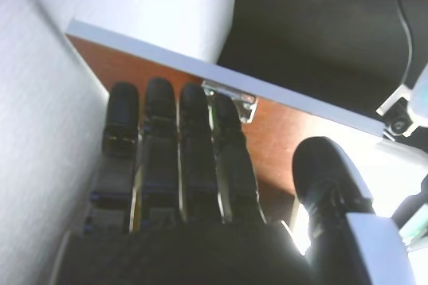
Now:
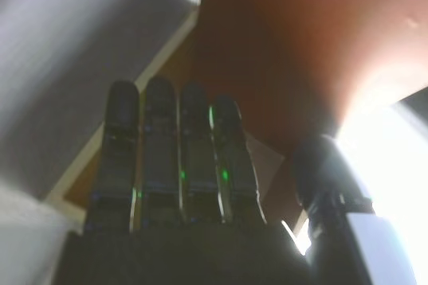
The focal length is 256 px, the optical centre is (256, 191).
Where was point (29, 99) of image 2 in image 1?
[40, 270]
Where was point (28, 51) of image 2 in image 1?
[31, 247]
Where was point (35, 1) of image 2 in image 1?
[27, 221]
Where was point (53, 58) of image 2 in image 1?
[49, 239]
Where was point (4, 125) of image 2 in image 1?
out of view
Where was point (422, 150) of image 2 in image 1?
[406, 169]
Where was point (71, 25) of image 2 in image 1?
[56, 214]
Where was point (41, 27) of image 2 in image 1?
[36, 229]
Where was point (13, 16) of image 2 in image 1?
[17, 237]
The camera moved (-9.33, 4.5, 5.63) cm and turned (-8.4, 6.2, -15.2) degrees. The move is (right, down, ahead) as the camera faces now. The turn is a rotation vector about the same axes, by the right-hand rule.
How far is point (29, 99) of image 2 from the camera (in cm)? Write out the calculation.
In image 1: (40, 270)
Lens distortion: too large to triangulate
Depth by eye ≈ 16.2 cm
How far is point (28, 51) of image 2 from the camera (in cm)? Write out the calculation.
In image 1: (31, 247)
Lens distortion: too large to triangulate
Depth by eye ≈ 14.1 cm
